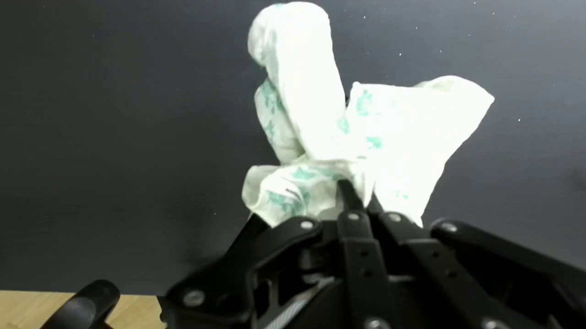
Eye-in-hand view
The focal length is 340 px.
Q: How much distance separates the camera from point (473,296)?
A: 7.8 cm
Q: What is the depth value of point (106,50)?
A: 33.8 cm
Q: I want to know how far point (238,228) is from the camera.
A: 42.2 cm
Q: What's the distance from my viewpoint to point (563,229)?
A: 47.3 cm
